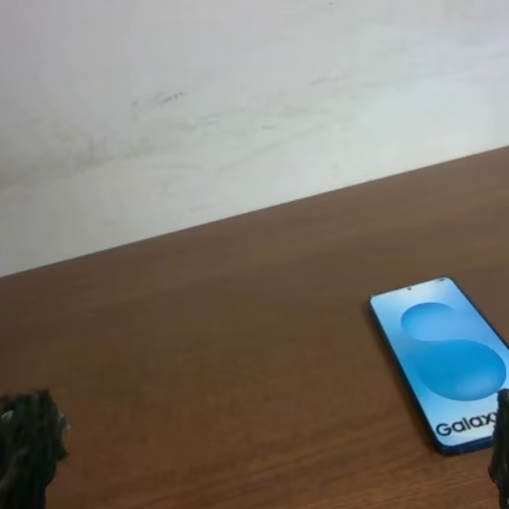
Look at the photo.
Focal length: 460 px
the phone located at <458, 361> sideways correction: 11.9 cm to the right
forward fingertip travel left to the phone located at <458, 361>: 17.9 cm
